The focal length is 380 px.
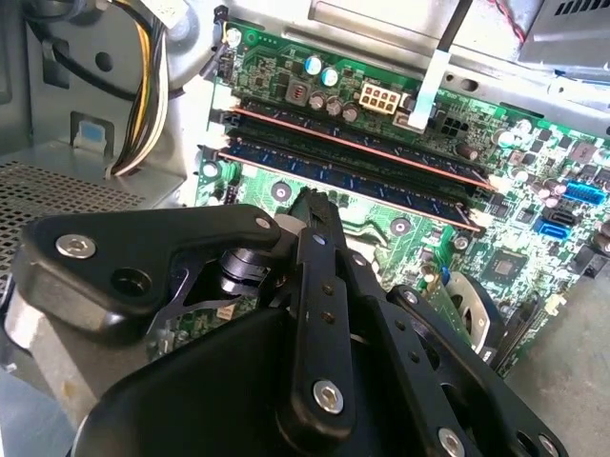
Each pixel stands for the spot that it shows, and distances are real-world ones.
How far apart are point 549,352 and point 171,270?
261 mm

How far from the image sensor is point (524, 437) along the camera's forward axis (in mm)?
77

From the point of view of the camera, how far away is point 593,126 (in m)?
0.202

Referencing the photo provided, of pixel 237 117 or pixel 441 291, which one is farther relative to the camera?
pixel 441 291

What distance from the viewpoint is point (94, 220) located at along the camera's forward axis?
3.08 inches

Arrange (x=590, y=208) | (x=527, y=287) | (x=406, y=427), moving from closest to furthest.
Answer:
1. (x=406, y=427)
2. (x=590, y=208)
3. (x=527, y=287)

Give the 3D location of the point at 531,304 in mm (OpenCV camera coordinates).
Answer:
(144, 48, 236)

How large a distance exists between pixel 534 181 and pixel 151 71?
0.219 m

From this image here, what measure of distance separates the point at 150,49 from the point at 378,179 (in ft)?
0.453

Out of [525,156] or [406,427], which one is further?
[525,156]

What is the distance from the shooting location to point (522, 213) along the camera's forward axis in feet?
0.717

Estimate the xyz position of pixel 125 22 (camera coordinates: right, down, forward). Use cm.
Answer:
(-9.5, -11.0, 19.9)

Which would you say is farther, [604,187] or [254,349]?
[604,187]

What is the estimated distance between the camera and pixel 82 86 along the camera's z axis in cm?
21.5

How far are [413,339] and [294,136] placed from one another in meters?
0.141

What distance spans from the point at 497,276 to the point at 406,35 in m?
0.155

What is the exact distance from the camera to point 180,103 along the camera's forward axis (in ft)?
0.705

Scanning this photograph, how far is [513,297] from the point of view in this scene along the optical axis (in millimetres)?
245

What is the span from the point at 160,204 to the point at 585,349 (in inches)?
10.14

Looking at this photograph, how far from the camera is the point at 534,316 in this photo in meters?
0.236

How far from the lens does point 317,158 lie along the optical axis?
20.5 cm

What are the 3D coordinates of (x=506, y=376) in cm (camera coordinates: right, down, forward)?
(14.9, 11.0, 27.5)

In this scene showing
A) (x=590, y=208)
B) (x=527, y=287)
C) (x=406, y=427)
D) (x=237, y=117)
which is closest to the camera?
(x=406, y=427)
